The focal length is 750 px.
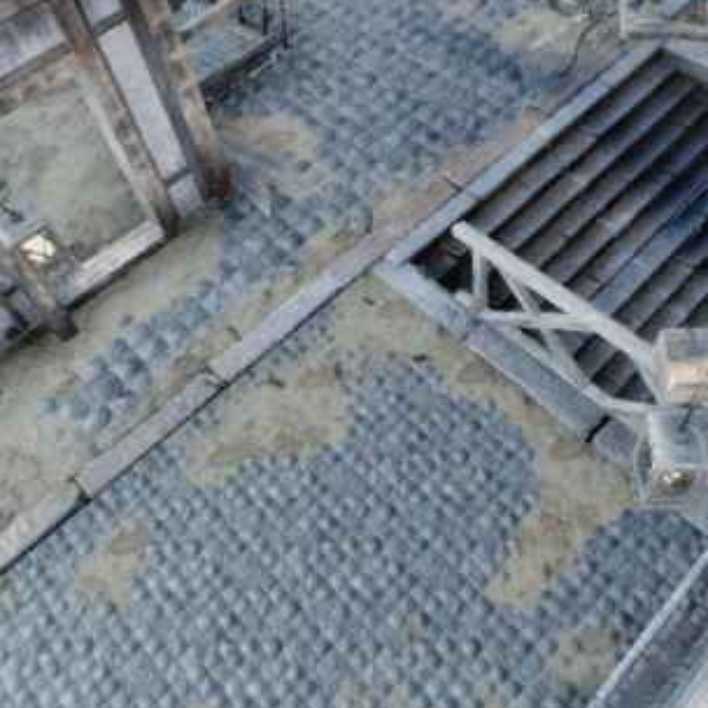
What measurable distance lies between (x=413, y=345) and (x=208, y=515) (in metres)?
2.26

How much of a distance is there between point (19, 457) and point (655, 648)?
5273mm

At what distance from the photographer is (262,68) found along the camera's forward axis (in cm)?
886

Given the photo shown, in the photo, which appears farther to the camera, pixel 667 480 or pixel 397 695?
pixel 397 695

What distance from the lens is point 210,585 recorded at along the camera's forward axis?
5921mm

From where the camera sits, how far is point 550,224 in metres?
7.94

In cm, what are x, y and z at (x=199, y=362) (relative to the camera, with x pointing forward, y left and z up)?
(695, 142, -4)

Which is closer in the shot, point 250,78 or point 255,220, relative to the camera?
point 255,220

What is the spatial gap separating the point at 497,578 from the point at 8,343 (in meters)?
4.89

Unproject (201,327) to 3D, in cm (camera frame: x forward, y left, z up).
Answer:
(715, 144, 29)

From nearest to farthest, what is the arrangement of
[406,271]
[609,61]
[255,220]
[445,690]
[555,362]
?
1. [445,690]
2. [555,362]
3. [406,271]
4. [255,220]
5. [609,61]

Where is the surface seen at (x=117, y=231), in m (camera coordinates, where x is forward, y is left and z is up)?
(7.91, 2.51, 1.34)

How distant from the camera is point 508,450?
6.16m

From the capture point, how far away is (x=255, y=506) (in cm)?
619

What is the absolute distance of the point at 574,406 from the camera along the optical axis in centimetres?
626

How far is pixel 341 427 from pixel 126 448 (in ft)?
6.03

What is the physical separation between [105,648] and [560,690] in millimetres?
3254

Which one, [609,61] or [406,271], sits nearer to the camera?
[406,271]

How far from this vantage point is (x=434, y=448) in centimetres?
625

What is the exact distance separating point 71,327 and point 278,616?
337cm

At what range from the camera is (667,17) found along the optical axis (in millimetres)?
8512

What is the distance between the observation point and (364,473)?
6.21 m

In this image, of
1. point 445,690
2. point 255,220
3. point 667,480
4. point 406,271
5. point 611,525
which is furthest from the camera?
point 255,220
